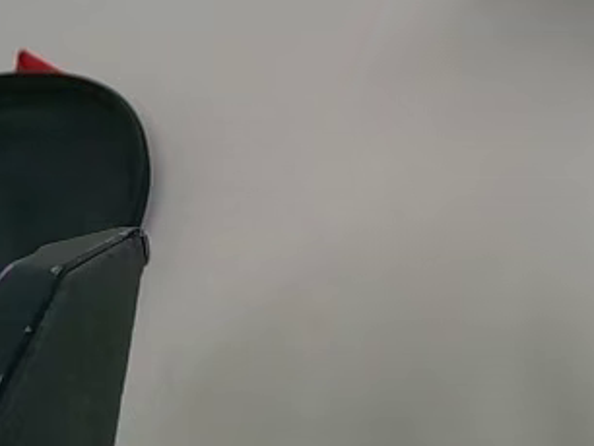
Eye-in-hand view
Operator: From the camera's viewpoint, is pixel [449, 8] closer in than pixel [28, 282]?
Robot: no
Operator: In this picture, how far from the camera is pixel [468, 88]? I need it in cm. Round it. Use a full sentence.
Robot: The distance between the lens and pixel [468, 88] is 25cm.
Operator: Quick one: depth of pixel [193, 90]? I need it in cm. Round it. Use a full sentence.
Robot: Pixel [193, 90] has a depth from the camera of 29cm.
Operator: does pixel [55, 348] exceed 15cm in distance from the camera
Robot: no
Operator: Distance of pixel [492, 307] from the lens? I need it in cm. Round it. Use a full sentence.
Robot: From the lens, pixel [492, 307] is about 18cm away.
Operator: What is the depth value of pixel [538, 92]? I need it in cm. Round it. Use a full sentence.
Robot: Along the camera's viewing axis, pixel [538, 92] is 23cm out.
